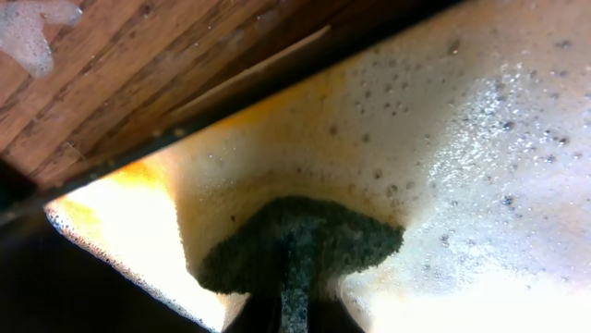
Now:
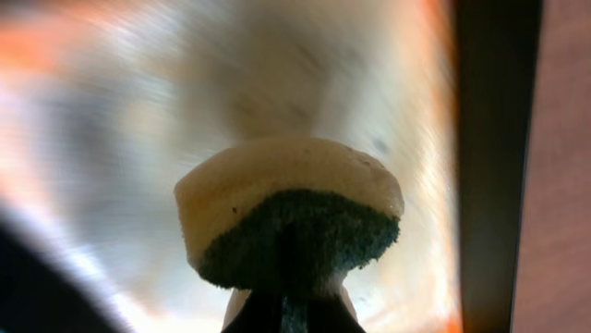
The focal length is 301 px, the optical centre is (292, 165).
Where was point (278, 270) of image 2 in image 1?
on the gripper
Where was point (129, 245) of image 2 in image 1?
hidden
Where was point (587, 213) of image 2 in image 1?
out of view
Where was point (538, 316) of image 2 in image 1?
out of view
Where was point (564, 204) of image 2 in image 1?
out of view
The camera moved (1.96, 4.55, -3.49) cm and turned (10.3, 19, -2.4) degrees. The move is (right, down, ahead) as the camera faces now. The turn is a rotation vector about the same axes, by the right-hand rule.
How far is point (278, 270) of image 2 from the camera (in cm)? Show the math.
Same point in image 1: it moves with the camera, so can't triangulate
Depth by eye ≈ 7.2 cm
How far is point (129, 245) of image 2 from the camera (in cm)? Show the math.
Same point in image 1: hidden, so can't triangulate
Depth by eye ≈ 13.4 cm
